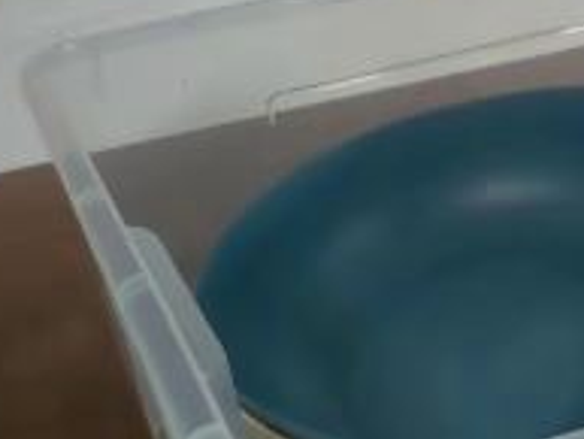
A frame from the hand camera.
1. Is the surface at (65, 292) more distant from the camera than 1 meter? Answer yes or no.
no
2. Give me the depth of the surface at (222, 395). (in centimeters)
Roughly 19.1 centimeters.
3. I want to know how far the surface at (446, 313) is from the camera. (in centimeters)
39.3 centimeters, roughly.
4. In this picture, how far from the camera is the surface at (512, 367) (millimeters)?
It's roughly 373 millimeters from the lens.
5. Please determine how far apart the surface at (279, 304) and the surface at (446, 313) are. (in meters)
It's about 0.067 meters.
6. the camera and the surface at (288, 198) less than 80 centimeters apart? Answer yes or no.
yes
